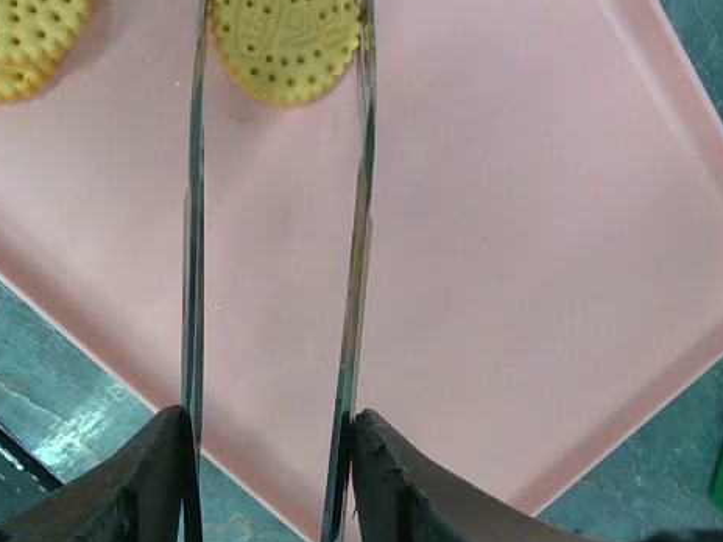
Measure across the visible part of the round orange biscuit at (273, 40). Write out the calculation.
Actual size ≈ 4.6 cm
Endpoints: (212, 40), (359, 40)
Size in pixels = 359 − 212 = 147 px
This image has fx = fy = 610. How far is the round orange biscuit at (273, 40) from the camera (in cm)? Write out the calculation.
Depth = focal length × actual size / size in pixels = 610 × 4.6 / 147 = 19.1 cm
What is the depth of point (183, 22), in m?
0.191
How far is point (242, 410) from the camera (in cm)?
23.7
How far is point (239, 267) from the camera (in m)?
0.219
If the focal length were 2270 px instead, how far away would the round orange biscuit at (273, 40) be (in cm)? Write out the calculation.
Depth = focal length × actual size / size in pixels = 2270 × 4.6 / 147 = 71.0 cm
